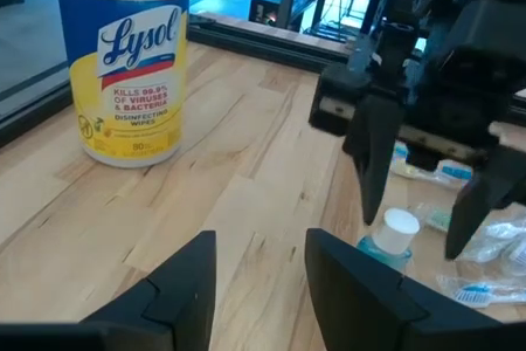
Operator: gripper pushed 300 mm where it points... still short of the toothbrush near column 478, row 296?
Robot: no
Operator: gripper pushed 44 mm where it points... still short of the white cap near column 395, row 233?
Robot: yes
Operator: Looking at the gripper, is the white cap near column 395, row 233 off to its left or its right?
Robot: The side of the gripper that the white cap near column 395, row 233 is on is the right.
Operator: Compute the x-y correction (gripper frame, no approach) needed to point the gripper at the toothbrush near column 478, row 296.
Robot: To line the gripper up with the toothbrush near column 478, row 296 in its own frame, it should move 18.5 cm to the right and 13.4 cm down.
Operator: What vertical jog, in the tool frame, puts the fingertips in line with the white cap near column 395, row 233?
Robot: The gripper's vertical error to the white cap near column 395, row 233, expressed in its own frame, is 5.4 cm down.
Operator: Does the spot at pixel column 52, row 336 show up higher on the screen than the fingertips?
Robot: No.
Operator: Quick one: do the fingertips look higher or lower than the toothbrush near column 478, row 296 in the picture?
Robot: The fingertips are higher in the picture.
